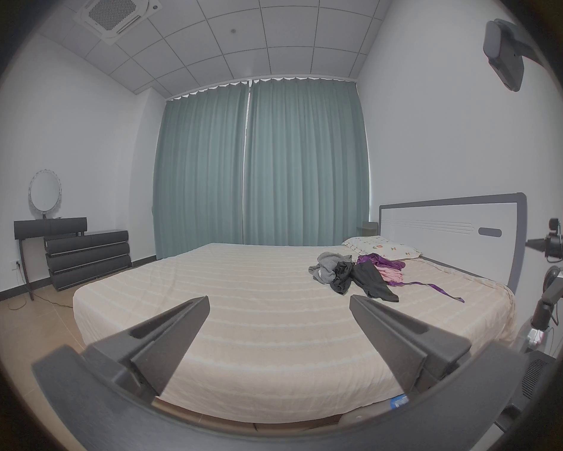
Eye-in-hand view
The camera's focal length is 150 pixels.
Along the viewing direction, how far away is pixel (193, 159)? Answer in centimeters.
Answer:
About 198.6 cm.
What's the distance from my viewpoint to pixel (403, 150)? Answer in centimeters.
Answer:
About 112.9 cm.
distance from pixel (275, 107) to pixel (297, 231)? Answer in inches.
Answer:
About 70.3 in.
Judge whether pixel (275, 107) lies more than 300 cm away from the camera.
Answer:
Nope.
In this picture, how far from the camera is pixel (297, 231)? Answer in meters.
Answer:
About 1.984 m.
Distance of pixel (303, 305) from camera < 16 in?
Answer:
Nope.
